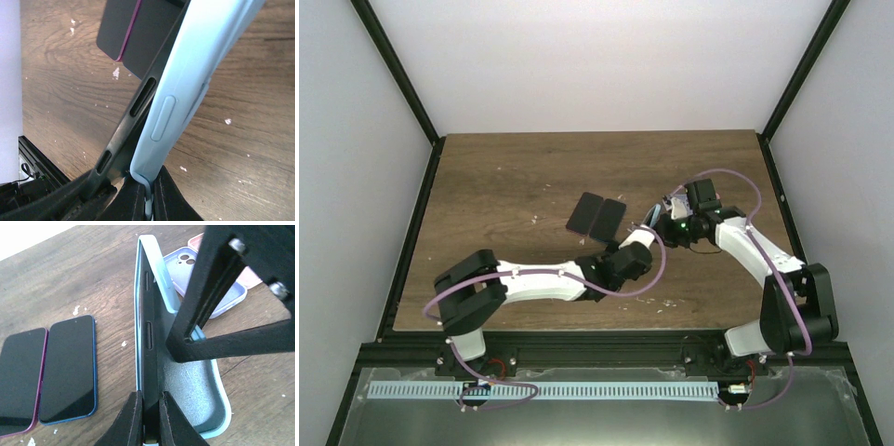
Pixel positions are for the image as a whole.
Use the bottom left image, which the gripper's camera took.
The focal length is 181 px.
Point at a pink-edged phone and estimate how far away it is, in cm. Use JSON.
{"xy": [18, 377], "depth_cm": 24.1}
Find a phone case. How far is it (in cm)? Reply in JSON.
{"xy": [196, 386], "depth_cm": 10.6}
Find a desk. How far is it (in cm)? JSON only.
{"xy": [92, 270], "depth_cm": 35.2}
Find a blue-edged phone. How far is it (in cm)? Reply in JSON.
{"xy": [69, 368], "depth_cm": 23.7}
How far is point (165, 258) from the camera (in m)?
0.33
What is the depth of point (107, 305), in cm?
29.8
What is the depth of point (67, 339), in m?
0.26
